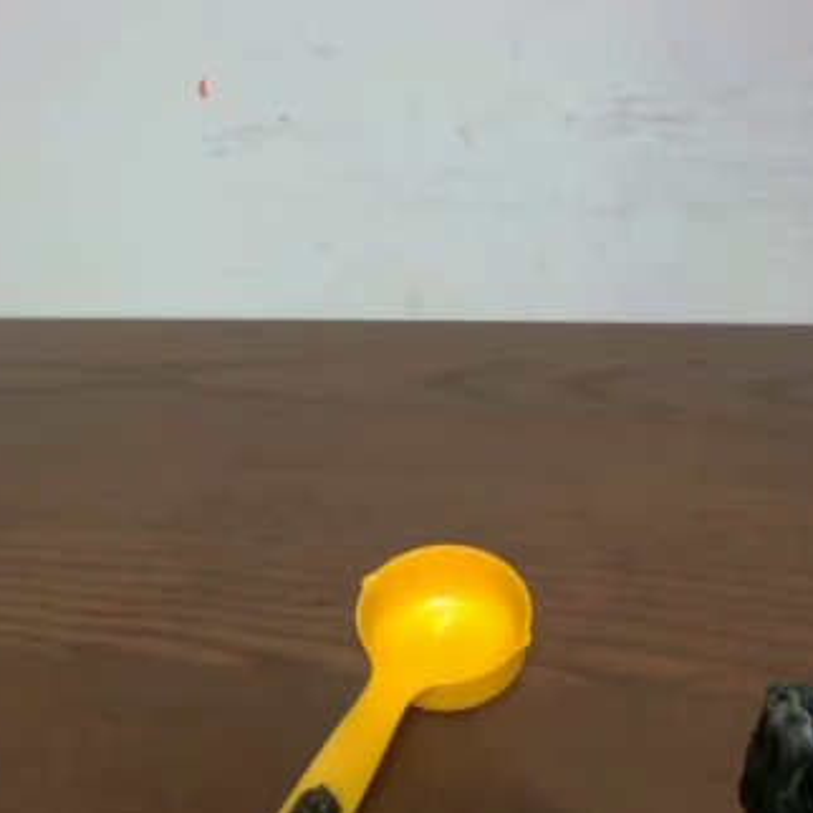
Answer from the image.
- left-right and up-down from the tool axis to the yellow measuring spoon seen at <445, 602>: 0.031 m right, then 0.128 m down.
